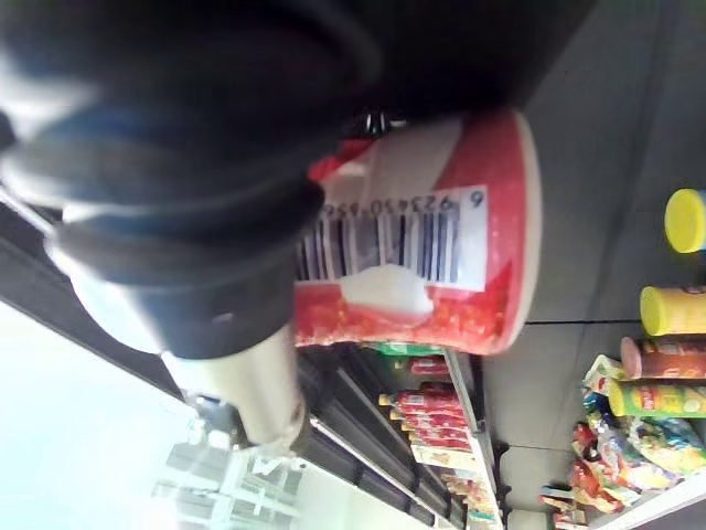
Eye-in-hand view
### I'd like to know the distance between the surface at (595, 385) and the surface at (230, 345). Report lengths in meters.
The estimated distance from the surface at (230, 345) to the surface at (595, 385) is 0.921 m.

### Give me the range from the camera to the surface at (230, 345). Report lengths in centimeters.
In camera coordinates, the surface at (230, 345) has a depth of 9.5 cm.

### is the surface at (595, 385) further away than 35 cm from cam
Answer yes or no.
yes

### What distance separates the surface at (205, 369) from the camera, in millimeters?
The camera sees the surface at (205, 369) at a depth of 100 mm.

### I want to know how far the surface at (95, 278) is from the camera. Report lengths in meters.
From where the picture was taken, the surface at (95, 278) is about 0.071 m away.

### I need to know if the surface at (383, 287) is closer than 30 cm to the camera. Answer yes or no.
yes

